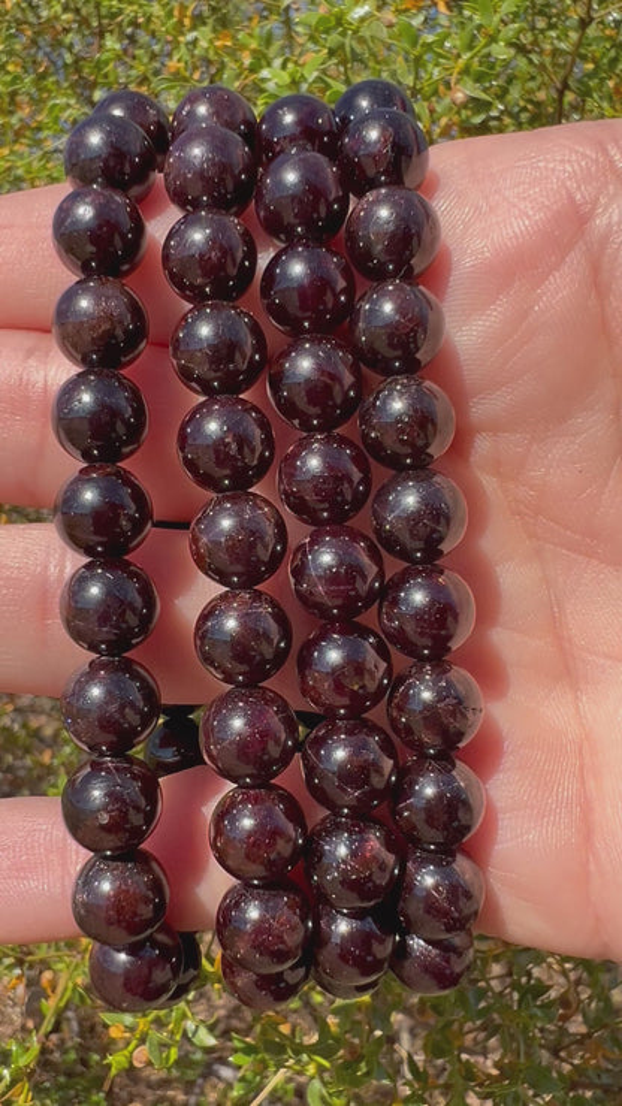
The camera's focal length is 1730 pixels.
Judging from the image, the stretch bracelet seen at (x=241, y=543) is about 79 mm long.
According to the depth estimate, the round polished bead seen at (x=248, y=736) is 147 mm from the camera.
